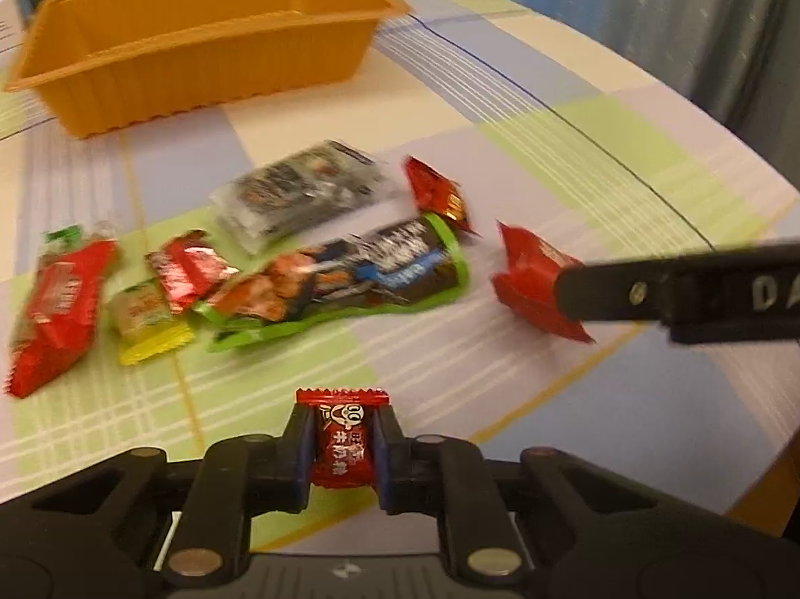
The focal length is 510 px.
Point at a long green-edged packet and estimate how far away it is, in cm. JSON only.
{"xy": [410, 264], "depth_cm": 21.1}
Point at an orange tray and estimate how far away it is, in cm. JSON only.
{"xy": [147, 48], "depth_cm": 26.1}
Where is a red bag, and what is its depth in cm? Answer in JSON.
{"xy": [535, 264], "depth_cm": 19.0}
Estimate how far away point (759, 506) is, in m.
0.149
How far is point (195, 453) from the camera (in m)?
0.174
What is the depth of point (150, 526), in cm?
7.7
